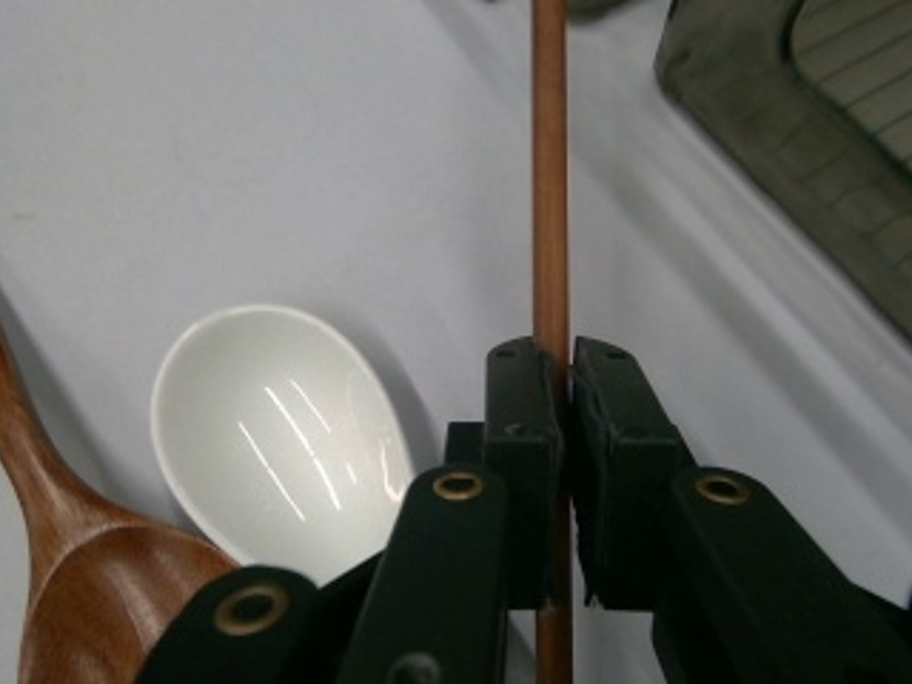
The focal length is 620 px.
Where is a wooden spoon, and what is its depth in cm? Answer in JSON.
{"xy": [121, 565], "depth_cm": 11.0}
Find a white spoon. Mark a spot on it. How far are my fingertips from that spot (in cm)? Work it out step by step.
Where the fingertips would meet: at (541, 378), depth ≈ 11.2 cm
White spoon: at (277, 428), depth ≈ 11.8 cm
Forward = object depth - fingertip depth = 11.8 - 11.2 = 0.6 cm
Right of the fingertips ≈ -5.0 cm
Down from the fingertips ≈ 1.0 cm
Distance = √(forward² + right² + down²) = √(0.6² + (-5.0)² + 1.0²) = 5.1 cm
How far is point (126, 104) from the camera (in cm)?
16.9
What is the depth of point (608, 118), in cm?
16.3
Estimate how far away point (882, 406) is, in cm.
12.9
